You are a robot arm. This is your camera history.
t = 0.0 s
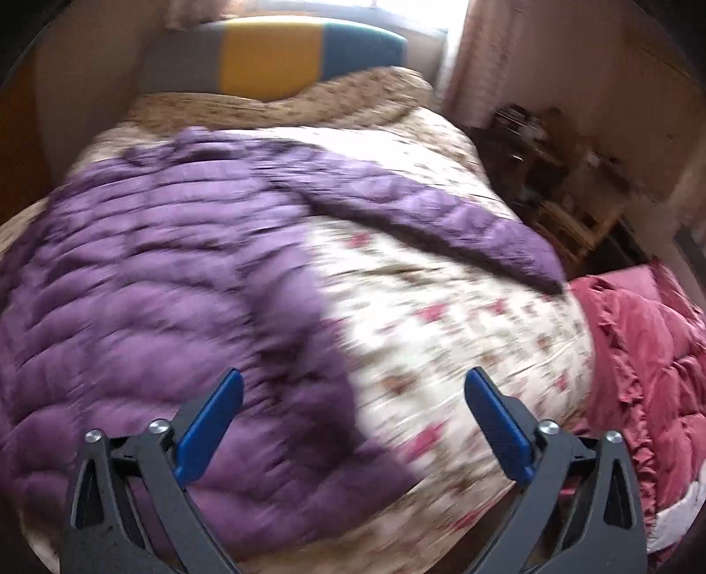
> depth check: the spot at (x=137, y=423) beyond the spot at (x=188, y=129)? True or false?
False
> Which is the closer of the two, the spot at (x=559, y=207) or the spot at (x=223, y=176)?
The spot at (x=223, y=176), by the look of it.
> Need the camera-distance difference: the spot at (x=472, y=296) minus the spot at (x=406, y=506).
Estimated 125 mm.
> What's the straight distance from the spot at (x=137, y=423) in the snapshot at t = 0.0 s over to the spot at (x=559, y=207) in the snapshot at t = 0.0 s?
Roughly 1748 mm.
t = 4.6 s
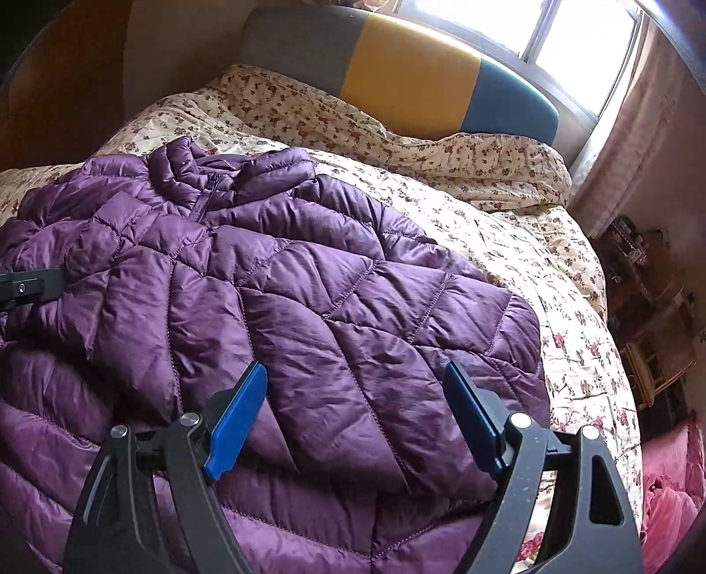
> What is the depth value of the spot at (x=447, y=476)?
106 mm or so.
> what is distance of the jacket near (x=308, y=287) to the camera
160 mm, roughly.
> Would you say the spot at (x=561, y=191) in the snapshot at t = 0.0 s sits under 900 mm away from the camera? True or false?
False
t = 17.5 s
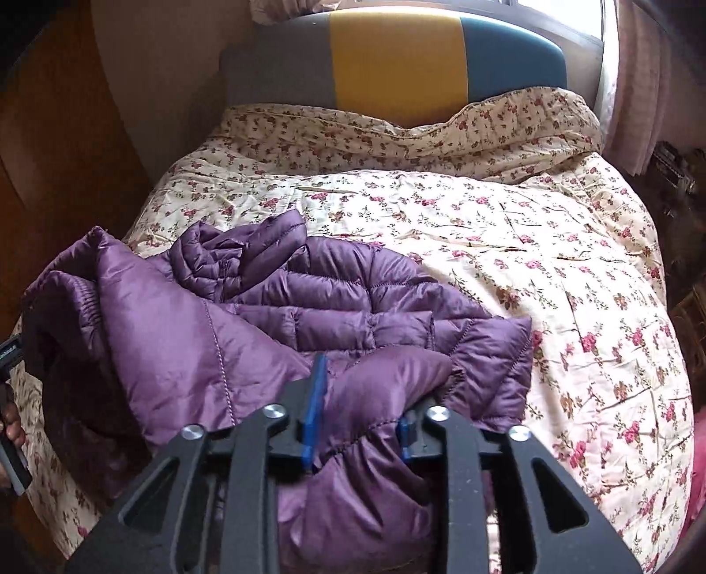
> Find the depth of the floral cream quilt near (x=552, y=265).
About 271 mm from the camera.
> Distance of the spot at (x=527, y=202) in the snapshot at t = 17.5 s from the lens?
Approximately 425 mm.
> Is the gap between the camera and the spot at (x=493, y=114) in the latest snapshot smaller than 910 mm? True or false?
True
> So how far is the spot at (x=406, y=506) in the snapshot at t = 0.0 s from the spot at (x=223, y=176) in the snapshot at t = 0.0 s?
My estimate is 439 mm.
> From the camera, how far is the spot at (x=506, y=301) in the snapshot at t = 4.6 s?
It's 190 mm away.
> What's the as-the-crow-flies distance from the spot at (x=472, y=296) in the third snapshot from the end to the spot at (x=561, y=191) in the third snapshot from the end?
Roughly 1551 mm.
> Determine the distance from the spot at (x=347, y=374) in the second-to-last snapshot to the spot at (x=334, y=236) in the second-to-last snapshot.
I'd say 111 mm.
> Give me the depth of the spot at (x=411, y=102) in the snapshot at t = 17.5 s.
Depth: 607 mm.
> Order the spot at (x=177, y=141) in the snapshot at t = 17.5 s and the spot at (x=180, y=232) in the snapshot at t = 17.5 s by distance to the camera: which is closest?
Going with the spot at (x=180, y=232) in the snapshot at t = 17.5 s.
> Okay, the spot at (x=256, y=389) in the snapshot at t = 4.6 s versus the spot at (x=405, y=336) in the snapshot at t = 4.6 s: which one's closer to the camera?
The nearer one is the spot at (x=256, y=389) in the snapshot at t = 4.6 s.
